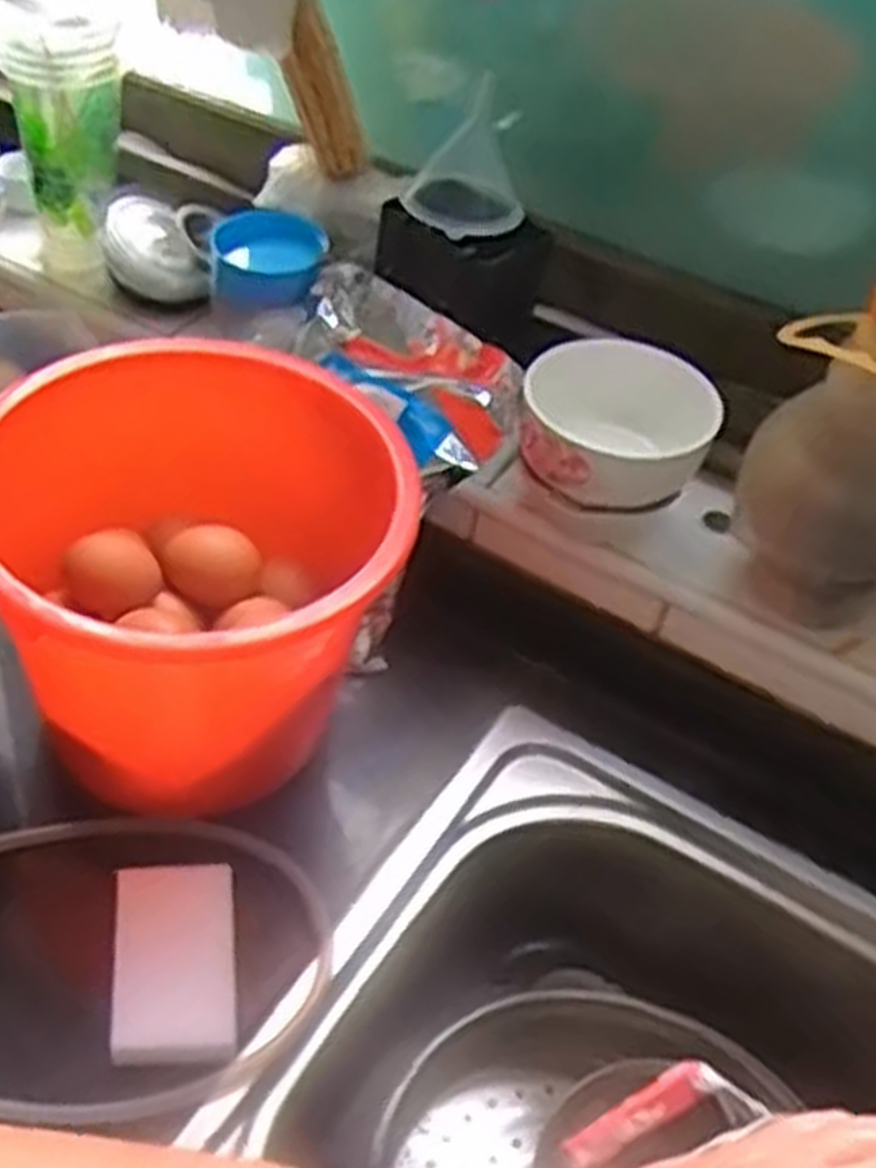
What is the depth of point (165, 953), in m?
0.607
